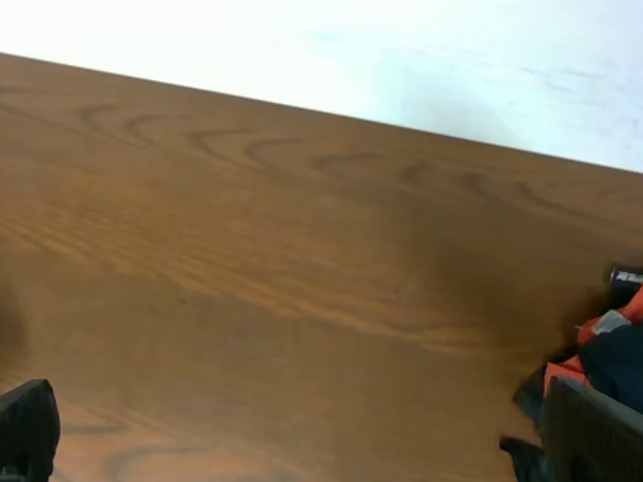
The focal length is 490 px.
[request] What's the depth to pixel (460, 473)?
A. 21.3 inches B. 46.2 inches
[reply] A.
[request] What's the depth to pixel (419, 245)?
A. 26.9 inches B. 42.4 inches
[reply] A.
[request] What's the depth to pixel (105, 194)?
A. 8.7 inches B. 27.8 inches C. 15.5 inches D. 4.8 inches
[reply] B.
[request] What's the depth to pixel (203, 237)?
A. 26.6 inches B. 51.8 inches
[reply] A.
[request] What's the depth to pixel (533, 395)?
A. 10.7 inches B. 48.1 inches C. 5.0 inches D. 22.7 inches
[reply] D.
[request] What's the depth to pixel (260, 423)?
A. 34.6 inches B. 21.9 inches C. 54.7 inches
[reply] B.
